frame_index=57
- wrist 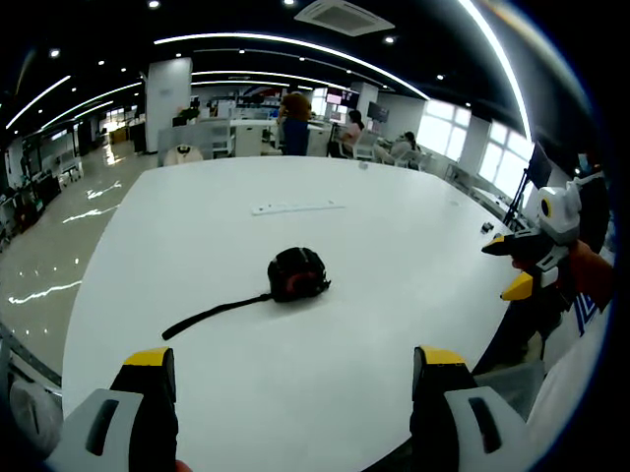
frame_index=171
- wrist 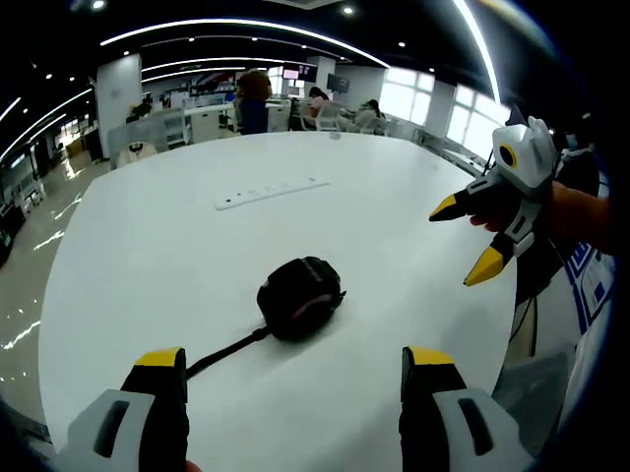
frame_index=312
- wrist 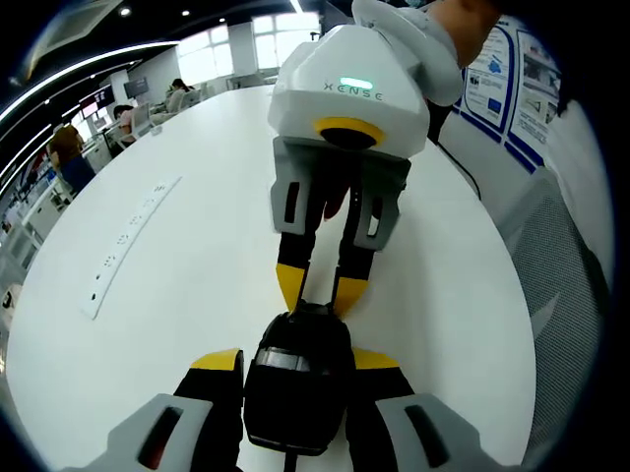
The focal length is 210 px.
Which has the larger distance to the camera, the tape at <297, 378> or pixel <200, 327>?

pixel <200, 327>

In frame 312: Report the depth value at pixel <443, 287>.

roughly 0.176m

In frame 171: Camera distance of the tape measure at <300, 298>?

roughly 0.182m

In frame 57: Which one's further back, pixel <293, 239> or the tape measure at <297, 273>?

pixel <293, 239>

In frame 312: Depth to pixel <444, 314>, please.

roughly 0.159m

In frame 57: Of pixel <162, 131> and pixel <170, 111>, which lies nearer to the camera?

pixel <162, 131>

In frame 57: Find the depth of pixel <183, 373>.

roughly 0.210m

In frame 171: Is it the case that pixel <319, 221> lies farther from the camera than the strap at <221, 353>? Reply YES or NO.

YES

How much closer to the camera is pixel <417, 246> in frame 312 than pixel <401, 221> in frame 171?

0.228m

